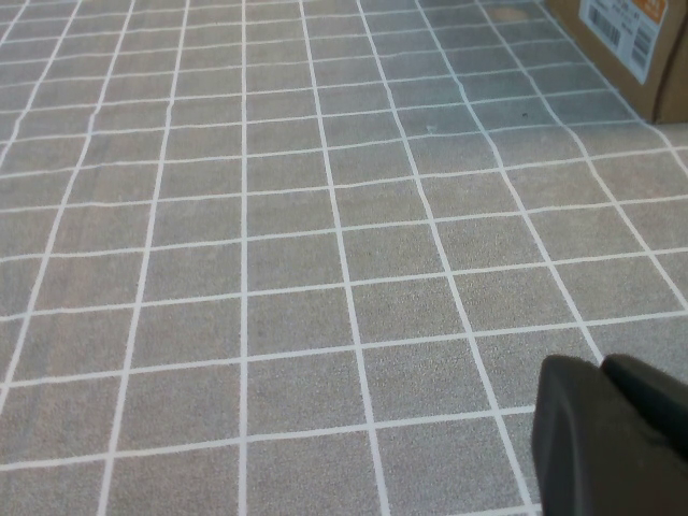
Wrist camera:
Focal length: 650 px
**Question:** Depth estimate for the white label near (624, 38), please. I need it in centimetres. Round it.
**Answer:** 40 centimetres

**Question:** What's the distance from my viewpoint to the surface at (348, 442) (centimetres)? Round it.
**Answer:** 24 centimetres

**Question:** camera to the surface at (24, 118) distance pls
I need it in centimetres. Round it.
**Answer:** 43 centimetres

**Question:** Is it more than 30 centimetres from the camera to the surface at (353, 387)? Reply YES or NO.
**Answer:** NO

